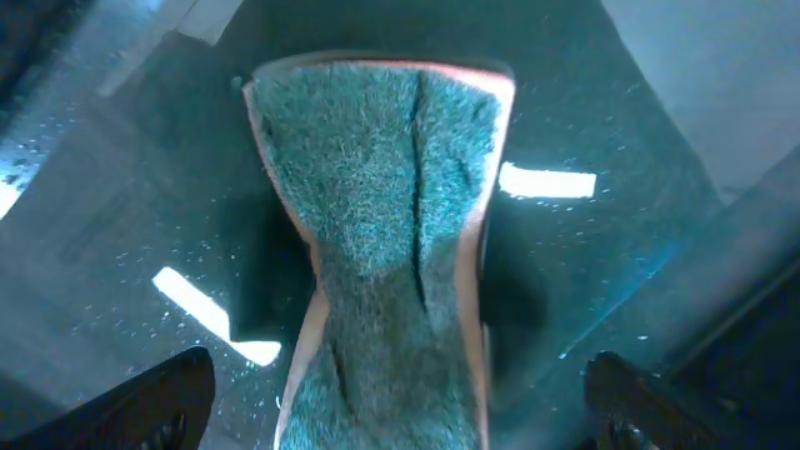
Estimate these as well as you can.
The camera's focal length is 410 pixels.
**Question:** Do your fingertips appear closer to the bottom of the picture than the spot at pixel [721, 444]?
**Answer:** no

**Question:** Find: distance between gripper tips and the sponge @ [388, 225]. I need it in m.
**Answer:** 0.036

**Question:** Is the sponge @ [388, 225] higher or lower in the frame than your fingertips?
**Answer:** higher

